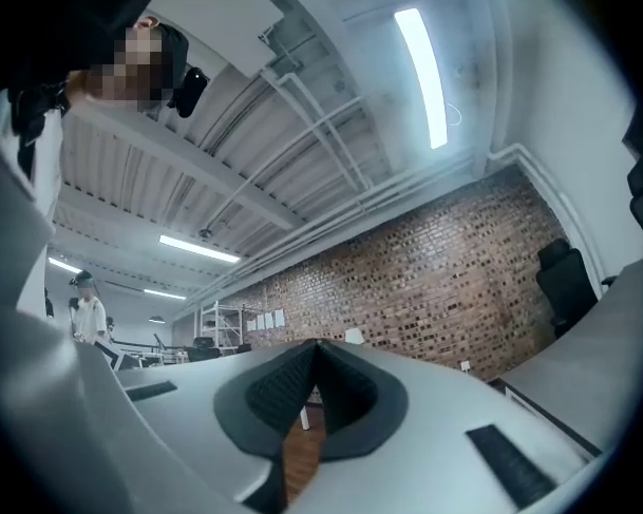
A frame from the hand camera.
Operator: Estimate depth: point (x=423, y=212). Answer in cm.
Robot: 185
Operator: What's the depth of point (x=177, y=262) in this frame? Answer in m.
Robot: 2.95
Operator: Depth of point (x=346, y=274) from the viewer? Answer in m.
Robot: 2.20
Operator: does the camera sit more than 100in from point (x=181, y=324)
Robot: Yes.
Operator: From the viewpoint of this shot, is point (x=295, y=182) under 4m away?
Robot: Yes.
